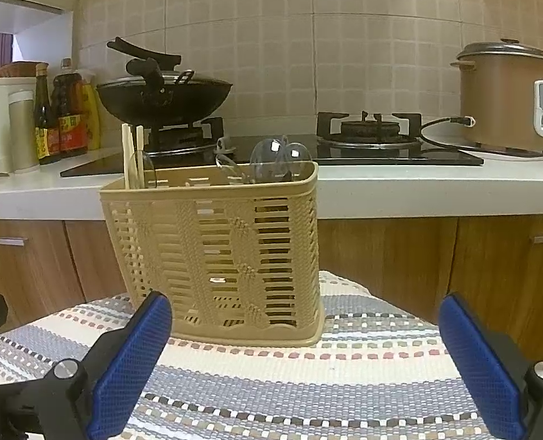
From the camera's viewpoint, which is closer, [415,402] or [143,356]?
[143,356]

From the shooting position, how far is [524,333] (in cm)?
47.7

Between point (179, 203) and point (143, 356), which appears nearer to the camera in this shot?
point (143, 356)

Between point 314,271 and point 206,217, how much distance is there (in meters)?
0.093

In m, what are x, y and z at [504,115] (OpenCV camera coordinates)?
(0.487, -0.219, 0.589)

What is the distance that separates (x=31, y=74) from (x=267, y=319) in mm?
1055

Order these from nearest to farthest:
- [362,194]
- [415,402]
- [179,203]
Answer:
1. [415,402]
2. [179,203]
3. [362,194]

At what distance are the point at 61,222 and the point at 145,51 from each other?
1.313 ft

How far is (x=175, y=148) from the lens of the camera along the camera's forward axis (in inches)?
27.16

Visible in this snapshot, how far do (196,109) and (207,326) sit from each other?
1.677ft

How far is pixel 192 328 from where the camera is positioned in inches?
11.98

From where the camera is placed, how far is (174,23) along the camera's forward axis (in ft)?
2.990

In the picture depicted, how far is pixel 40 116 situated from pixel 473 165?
0.988 meters

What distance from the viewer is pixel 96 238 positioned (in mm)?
497

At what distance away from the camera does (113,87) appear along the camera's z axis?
59.7 cm

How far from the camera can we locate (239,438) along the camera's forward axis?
201 mm

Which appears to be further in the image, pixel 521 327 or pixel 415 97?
pixel 415 97

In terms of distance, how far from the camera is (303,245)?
0.844ft

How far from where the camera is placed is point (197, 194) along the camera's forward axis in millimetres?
250

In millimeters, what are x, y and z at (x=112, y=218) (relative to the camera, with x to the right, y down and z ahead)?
(-139, 0, 282)

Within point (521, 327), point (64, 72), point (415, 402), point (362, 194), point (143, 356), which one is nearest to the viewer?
point (143, 356)

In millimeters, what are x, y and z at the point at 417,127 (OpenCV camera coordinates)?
(312, -201, 684)
